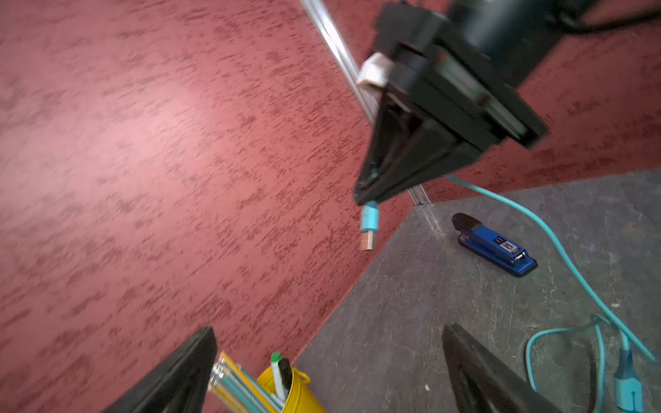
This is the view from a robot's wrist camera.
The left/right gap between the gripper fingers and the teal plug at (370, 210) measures 3 centimeters to the right.
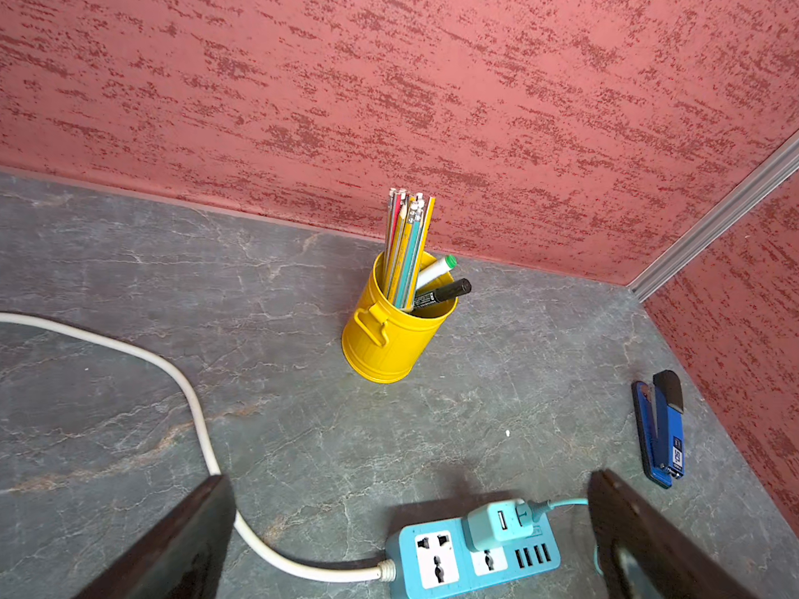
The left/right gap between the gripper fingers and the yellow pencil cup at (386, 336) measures 2 centimeters to the left.
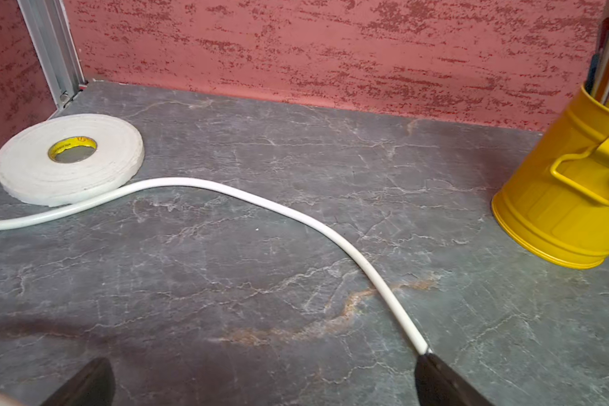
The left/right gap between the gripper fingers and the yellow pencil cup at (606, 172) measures 24 centimeters to the right.
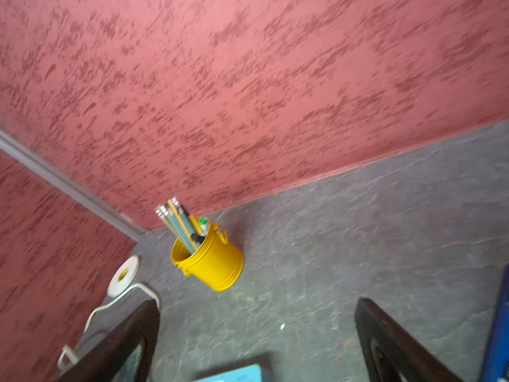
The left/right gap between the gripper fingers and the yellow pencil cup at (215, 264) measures 8 centimeters to the left.
